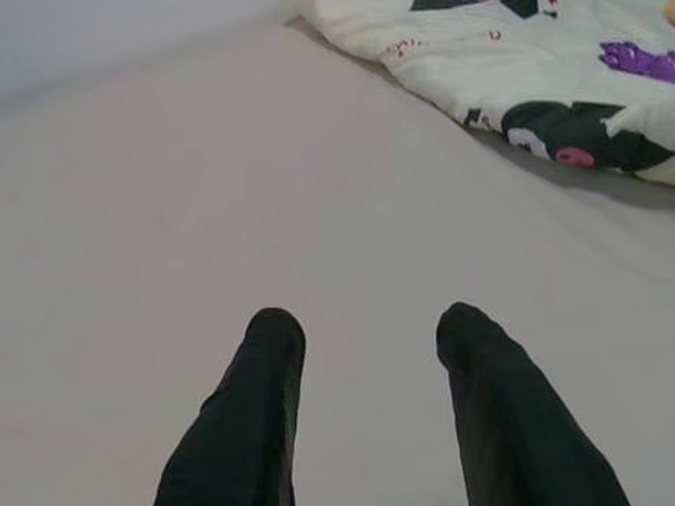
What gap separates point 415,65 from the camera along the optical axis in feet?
2.475

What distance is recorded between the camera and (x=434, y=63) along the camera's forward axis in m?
0.747

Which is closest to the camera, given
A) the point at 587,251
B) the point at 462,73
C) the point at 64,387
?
the point at 64,387

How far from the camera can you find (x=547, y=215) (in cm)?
61.2

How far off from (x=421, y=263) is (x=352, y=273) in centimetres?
6.8

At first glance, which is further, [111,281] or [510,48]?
[510,48]

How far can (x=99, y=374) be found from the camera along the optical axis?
0.490 m

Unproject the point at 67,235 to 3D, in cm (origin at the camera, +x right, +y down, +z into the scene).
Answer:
(-27.8, -1.8, 60.6)

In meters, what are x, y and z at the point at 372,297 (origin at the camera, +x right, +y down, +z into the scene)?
(0.031, 0.040, 0.541)

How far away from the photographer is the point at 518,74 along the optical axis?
0.701 metres

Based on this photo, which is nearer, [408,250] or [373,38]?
[408,250]

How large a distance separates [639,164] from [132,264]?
51.1 centimetres

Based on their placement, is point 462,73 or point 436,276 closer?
point 436,276

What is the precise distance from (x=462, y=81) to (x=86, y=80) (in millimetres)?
515

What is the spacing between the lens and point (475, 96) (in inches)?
27.32

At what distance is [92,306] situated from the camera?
1.770 ft

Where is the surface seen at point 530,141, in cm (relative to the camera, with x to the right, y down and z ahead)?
(20.7, -12.0, 63.7)

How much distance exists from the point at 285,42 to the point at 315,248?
0.426 metres

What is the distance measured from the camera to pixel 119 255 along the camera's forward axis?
58.3 centimetres

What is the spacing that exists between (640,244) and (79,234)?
56.3 cm

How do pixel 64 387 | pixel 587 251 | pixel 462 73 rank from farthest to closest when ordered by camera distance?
pixel 462 73, pixel 587 251, pixel 64 387

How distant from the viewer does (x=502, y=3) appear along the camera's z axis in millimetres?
837

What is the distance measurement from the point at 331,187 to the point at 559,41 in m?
0.379
